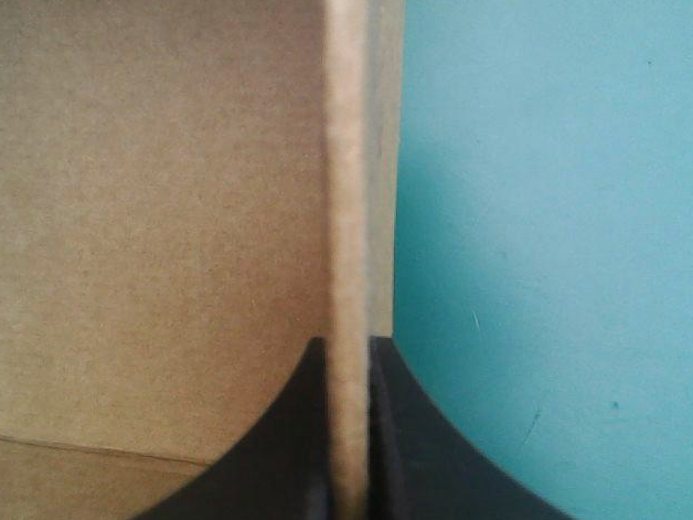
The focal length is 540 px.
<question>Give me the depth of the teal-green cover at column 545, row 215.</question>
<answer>28.5 centimetres</answer>
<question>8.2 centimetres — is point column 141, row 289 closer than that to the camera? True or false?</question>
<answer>false</answer>
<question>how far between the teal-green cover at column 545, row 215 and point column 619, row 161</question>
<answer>4.5 centimetres</answer>
